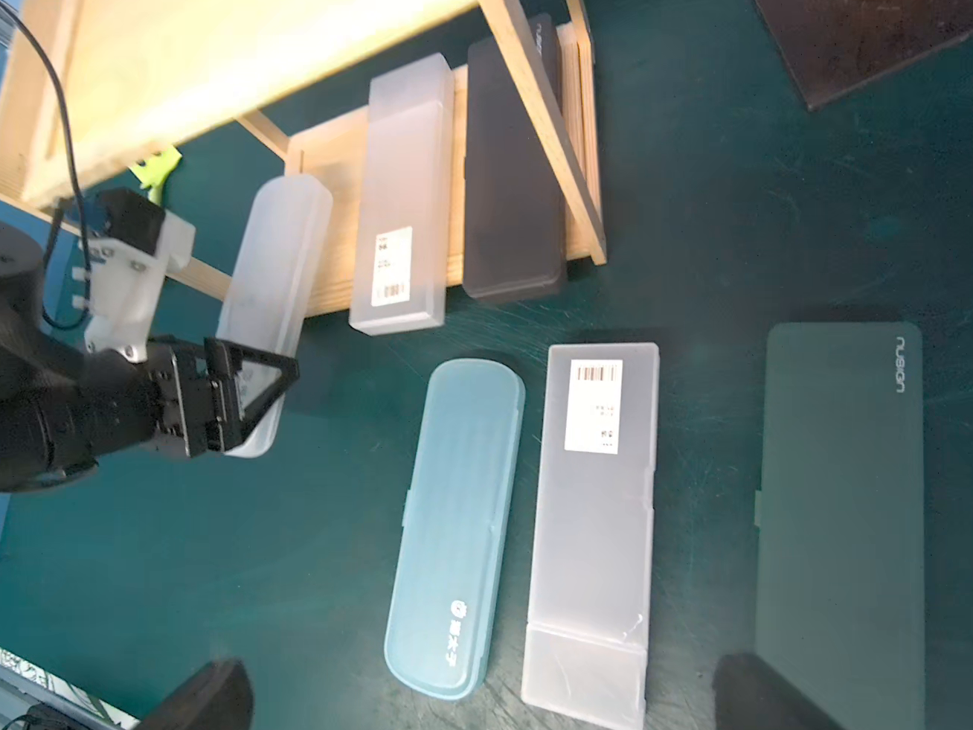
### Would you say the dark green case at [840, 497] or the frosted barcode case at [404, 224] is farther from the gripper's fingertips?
The frosted barcode case

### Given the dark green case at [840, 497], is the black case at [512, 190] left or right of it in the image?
Left

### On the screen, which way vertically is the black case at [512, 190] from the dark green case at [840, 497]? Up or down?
Up

